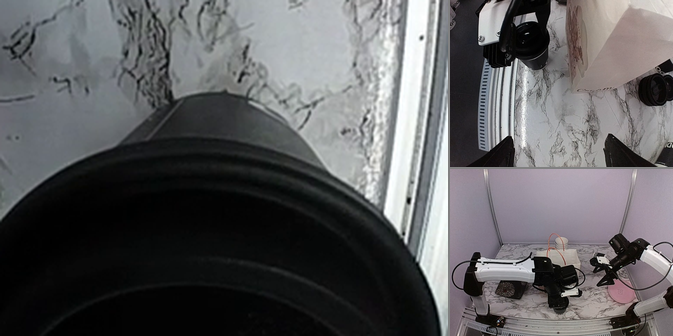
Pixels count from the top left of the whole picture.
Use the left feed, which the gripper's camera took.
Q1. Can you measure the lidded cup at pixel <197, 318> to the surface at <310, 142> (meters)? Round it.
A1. 0.13

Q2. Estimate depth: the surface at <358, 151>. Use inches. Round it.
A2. 8

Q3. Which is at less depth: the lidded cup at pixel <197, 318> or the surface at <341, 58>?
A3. lidded cup at pixel <197, 318>

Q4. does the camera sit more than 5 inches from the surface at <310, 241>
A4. no

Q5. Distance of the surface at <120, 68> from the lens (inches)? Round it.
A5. 8

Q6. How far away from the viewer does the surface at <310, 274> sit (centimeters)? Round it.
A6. 8

